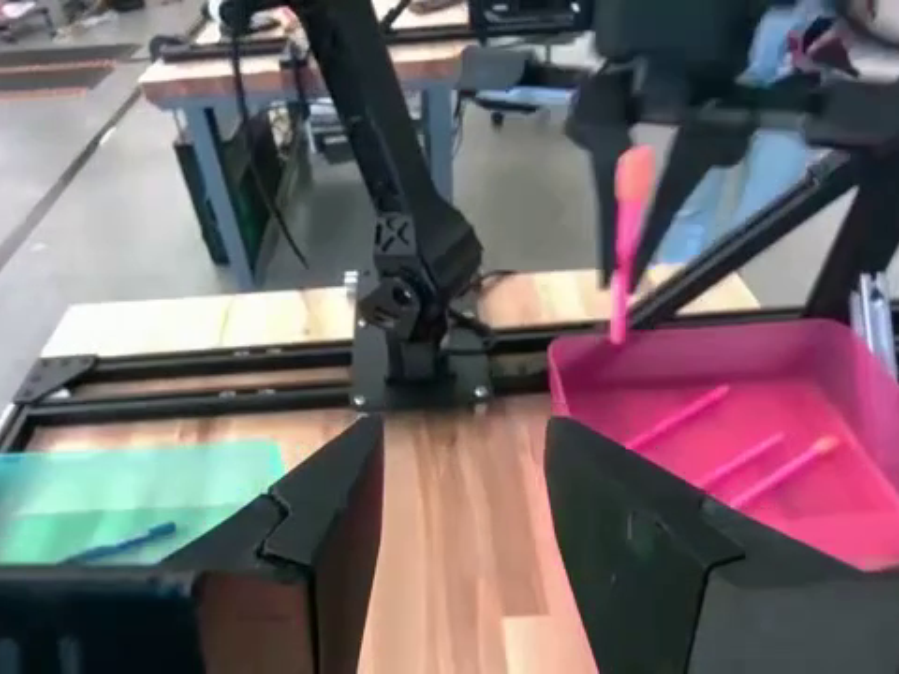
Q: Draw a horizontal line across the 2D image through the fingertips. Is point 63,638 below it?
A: Yes.
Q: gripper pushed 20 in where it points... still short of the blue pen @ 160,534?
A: No.
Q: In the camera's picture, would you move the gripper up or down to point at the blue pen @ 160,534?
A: Down.
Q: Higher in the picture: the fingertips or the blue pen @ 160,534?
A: The fingertips.
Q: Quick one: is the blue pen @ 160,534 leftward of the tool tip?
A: Yes.
